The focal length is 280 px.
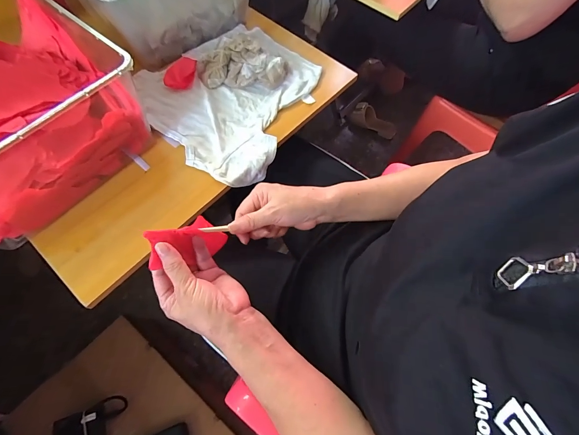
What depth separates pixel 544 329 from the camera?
14.3 centimetres

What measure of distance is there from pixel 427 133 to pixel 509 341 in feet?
2.71

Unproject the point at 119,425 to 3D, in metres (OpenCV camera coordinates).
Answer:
(-0.340, 0.416, 0.561)

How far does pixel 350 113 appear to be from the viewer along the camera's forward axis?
112.7 centimetres

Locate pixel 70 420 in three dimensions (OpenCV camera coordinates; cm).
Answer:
(-42.8, 39.7, 54.9)

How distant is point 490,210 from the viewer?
0.677 ft

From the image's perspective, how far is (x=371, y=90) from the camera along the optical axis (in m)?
1.10

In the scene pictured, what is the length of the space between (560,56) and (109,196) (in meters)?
0.92

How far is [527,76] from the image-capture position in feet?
2.09

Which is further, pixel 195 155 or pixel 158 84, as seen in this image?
pixel 158 84

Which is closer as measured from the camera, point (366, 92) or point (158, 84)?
point (158, 84)

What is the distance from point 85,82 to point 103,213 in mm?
199

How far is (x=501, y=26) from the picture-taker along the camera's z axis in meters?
0.54

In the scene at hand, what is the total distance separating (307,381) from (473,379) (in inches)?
6.92

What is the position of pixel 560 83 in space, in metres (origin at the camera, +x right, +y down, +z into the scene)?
(0.606, -0.300, 0.626)

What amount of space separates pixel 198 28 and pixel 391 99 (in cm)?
86.4

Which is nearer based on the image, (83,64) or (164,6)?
(83,64)

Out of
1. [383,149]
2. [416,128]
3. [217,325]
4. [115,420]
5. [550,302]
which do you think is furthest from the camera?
[383,149]

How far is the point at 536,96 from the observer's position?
2.165 feet

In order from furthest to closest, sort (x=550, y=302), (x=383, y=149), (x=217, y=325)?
(x=383, y=149)
(x=217, y=325)
(x=550, y=302)

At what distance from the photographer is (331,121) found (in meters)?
1.13

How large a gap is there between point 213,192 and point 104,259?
17.6cm

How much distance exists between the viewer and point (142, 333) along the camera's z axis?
650 mm
